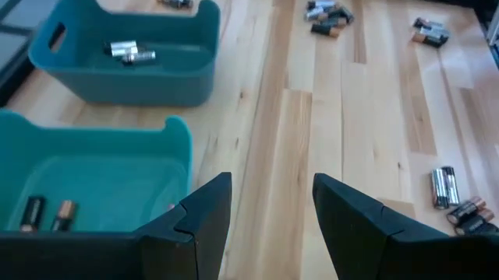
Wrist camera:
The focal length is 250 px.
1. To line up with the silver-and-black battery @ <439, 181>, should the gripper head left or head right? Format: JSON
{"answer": "right"}
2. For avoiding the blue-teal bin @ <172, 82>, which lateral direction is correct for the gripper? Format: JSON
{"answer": "right"}
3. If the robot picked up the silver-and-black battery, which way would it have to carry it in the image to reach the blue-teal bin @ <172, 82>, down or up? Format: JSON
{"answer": "up"}
